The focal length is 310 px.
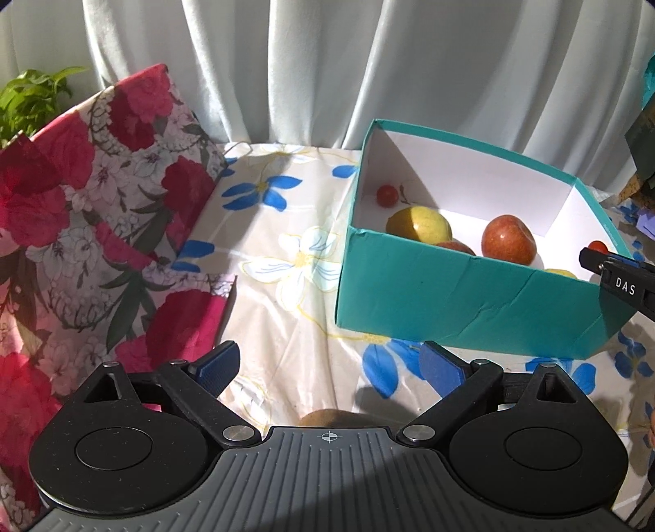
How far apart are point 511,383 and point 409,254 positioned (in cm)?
11.1

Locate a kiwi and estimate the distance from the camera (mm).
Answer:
(327, 417), 182 mm

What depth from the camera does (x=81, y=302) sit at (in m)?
0.201

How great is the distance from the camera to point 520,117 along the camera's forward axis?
42.1 cm

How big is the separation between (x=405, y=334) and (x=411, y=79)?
14.84 inches

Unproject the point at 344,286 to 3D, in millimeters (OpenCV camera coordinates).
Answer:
(12, 12, 219)

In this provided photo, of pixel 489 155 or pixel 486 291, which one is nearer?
pixel 486 291

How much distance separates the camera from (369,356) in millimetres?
244

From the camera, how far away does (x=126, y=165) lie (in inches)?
10.13

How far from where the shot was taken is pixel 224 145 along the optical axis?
0.478m

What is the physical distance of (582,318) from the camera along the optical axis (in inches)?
7.48

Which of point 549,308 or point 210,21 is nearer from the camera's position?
point 549,308

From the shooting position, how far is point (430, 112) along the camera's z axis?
1.442 feet

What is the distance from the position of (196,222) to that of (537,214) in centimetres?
45.1

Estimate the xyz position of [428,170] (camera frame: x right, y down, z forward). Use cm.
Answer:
(12.4, -12.3, 35.0)

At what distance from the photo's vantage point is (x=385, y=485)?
4.5 cm

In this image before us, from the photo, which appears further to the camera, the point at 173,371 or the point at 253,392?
the point at 253,392

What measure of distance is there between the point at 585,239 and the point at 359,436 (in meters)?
0.384
